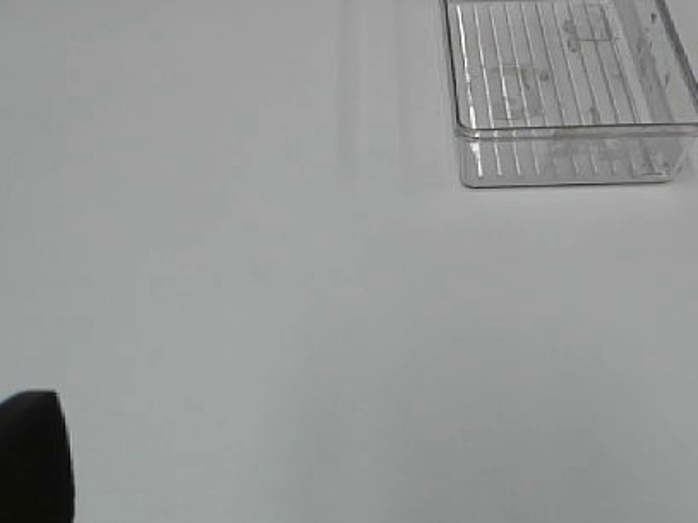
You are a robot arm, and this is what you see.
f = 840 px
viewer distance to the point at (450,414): 15.2 inches.
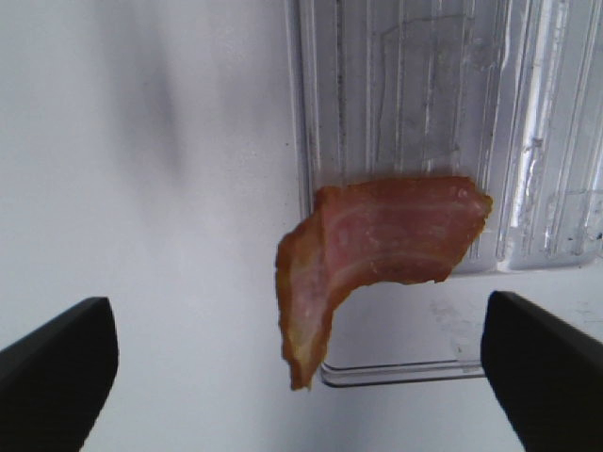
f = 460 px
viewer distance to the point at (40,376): 3.4 inches.
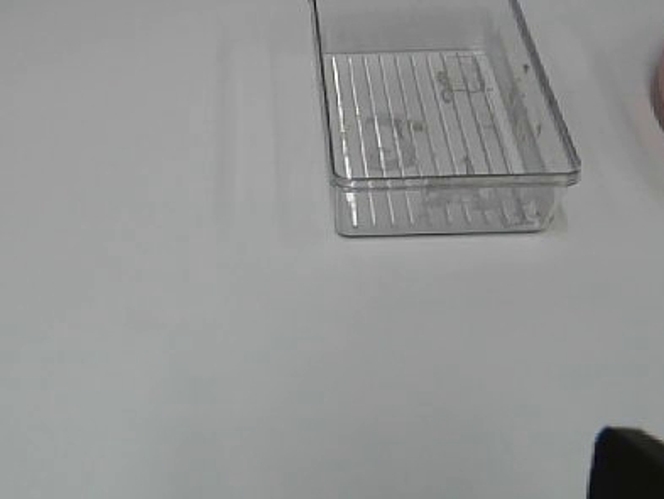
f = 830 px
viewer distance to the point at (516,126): 21.3 inches.
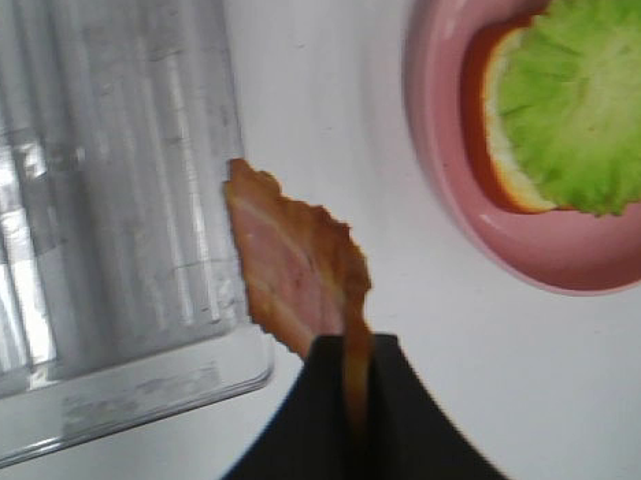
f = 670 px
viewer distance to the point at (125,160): 11.4 inches.
